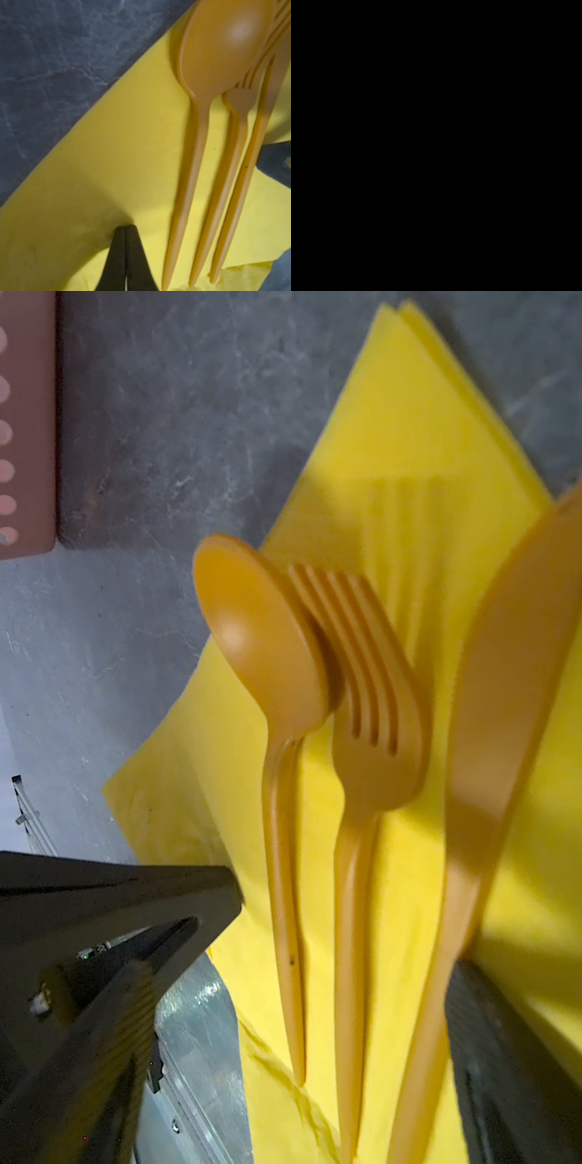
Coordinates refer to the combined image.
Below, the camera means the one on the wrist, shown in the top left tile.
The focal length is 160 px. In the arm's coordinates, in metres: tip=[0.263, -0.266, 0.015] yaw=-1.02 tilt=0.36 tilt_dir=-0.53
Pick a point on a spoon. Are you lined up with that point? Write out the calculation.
Spoon: at (222, 48)
Going straight down, the gripper lands at: (120, 236)
Error right in the picture ≈ 0.045 m
Error up in the picture ≈ 0.092 m
Picture right, in the arm's axes = (cos(yaw), sin(yaw)) = (cos(-1.02), sin(-1.02)) = (0.523, -0.852)
Picture up, in the arm's axes = (-sin(yaw), cos(yaw)) = (0.852, 0.523)
Move = error right * picture right + error up * picture up = 0.045 * (0.523, -0.852) + 0.092 * (0.852, 0.523) = (0.102, 0.010) m
New position = tip + move = (0.263, -0.266) + (0.102, 0.010) = (0.365, -0.256) m
Distance to move = sqrt(0.102^2 + 0.010^2) = 0.102 m
Lined up (within 0.02 m)? 0.102 >= 0.02, so no
